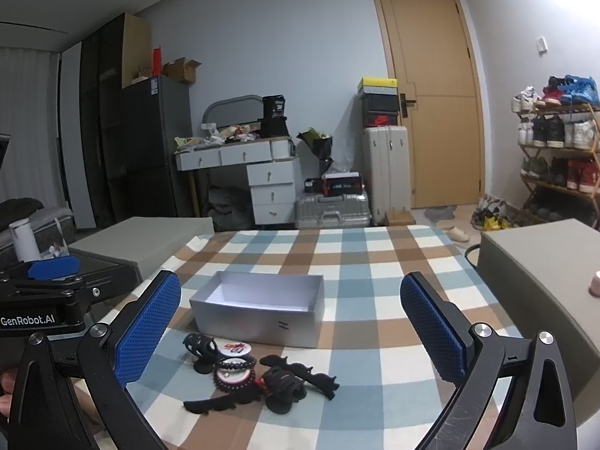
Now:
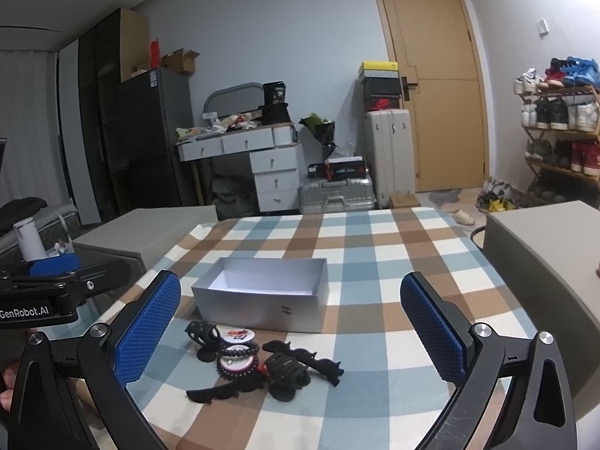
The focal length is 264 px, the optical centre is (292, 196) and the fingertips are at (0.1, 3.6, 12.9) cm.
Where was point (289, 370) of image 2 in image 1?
[286, 384]
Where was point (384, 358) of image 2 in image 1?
[379, 374]
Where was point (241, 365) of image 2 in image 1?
[238, 378]
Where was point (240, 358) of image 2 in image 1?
[237, 371]
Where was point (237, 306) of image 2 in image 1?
[234, 320]
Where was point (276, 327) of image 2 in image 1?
[273, 342]
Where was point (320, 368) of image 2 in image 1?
[316, 382]
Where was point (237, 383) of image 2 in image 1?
[233, 395]
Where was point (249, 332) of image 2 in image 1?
[246, 346]
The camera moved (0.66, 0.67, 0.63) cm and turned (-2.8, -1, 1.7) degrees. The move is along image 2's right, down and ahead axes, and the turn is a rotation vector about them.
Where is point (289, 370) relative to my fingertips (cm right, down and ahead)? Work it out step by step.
Match in image 1: (286, 384)
Lens distortion: too large to triangulate
Depth ≈ 21.5 cm
Right of the camera ≈ -0.3 cm
Down from the camera ≈ 16.8 cm
From the fingertips = (right, down, depth) − fingertips = (-0.3, 16.8, 21.5) − (0.1, 3.6, 12.9) = (-0.4, 13.2, 8.6) cm
Would closing now pinch that exact spot? no
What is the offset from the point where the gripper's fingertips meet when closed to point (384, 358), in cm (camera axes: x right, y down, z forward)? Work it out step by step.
Match in image 1: (379, 374)
Lens distortion: too large to triangulate
Depth ≈ 24.5 cm
Right of the camera ≈ 10.5 cm
Down from the camera ≈ 18.5 cm
From the fingertips = (right, down, depth) − fingertips = (10.5, 18.5, 24.5) − (0.1, 3.6, 12.9) = (10.4, 14.9, 11.6) cm
Would closing now pinch that exact spot? no
